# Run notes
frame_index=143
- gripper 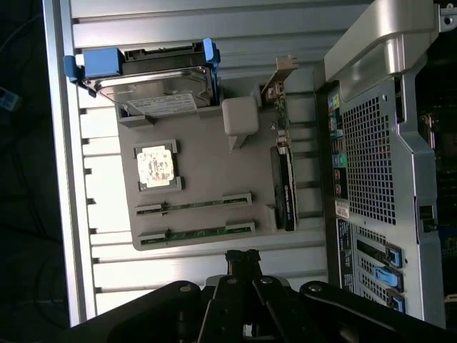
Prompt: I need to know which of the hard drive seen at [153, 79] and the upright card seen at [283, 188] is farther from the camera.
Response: The upright card

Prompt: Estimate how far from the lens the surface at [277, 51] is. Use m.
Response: Approx. 0.375 metres

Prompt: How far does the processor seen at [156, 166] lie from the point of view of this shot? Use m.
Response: Approx. 0.349 metres

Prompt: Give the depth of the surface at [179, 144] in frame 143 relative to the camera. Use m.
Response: Approx. 0.362 metres

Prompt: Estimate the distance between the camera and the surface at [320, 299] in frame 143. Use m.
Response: Approx. 0.095 metres

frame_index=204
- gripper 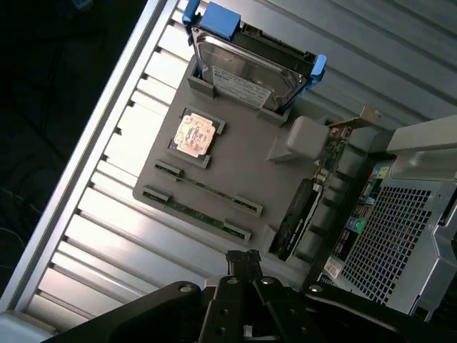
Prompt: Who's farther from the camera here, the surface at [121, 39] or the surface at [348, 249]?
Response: The surface at [121, 39]

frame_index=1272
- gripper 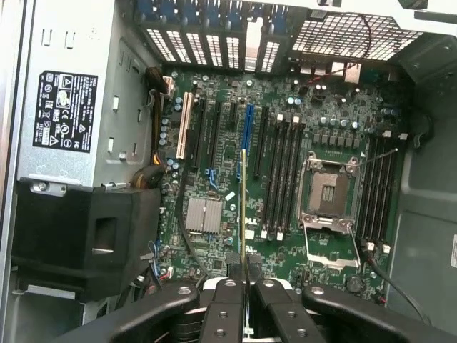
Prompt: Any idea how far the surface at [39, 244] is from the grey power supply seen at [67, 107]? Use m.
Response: Approx. 0.118 metres

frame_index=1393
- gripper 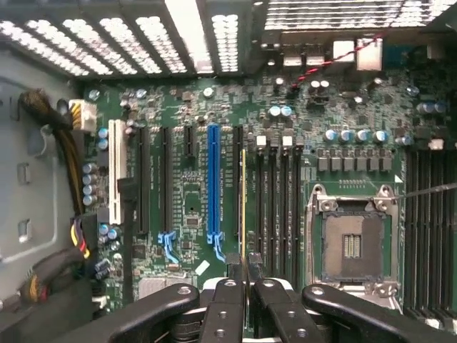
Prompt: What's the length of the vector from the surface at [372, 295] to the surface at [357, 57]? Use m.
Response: Approx. 0.188 metres

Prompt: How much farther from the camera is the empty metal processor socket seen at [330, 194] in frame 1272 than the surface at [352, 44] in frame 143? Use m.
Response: 0.116 metres

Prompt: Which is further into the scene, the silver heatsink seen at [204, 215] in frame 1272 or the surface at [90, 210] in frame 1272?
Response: The silver heatsink seen at [204, 215] in frame 1272

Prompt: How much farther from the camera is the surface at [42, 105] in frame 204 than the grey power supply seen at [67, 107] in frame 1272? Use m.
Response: 0.917 metres

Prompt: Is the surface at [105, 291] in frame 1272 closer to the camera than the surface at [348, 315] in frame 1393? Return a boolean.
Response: False

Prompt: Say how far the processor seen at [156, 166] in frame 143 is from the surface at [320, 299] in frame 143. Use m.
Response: Approx. 0.286 metres

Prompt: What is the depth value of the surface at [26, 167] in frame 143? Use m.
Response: Approx. 1.164 metres

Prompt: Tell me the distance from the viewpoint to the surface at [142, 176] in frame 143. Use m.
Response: Approx. 0.349 metres

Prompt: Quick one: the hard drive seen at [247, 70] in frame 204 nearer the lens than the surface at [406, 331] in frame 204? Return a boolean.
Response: False

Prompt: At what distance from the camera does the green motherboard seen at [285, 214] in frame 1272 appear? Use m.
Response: Approx. 0.369 metres

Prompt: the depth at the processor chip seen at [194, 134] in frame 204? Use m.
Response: Approx. 0.349 metres

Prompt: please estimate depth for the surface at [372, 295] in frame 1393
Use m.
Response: Approx. 0.229 metres

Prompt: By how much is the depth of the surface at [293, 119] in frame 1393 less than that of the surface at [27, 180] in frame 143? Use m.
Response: 0.926 metres

